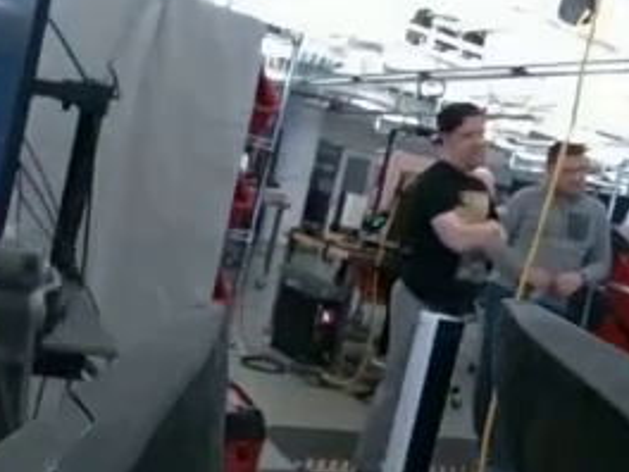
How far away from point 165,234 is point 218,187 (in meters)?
0.225

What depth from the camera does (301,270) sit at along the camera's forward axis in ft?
17.924

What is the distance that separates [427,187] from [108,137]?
1263 mm

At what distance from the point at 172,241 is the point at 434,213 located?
1041mm

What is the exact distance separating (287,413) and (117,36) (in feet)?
8.174

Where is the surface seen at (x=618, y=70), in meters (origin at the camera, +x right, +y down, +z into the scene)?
(1.878, -1.029, 4.803)

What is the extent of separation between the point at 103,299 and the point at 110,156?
17.19 inches

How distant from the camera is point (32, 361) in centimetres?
45.9

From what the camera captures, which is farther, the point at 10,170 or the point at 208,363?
the point at 10,170

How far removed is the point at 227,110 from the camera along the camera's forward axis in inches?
95.05

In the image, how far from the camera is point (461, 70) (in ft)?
17.593

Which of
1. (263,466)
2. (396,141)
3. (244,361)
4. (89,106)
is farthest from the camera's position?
(396,141)

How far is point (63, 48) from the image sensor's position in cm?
206.9

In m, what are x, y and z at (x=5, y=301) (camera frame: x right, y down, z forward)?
(-0.180, 0.038, 0.444)

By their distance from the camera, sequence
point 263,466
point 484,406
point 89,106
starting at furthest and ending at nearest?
point 484,406 > point 263,466 > point 89,106

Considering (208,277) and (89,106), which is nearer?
(89,106)

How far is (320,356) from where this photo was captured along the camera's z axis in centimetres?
514.5

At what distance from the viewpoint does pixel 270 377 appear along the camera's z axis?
4.726 metres

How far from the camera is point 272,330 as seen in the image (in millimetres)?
5361

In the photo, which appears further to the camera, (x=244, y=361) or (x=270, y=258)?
(x=270, y=258)

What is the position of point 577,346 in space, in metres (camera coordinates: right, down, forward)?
(0.029, 0.012, 0.088)

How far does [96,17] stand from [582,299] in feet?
9.244

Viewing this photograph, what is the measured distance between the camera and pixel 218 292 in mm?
2571
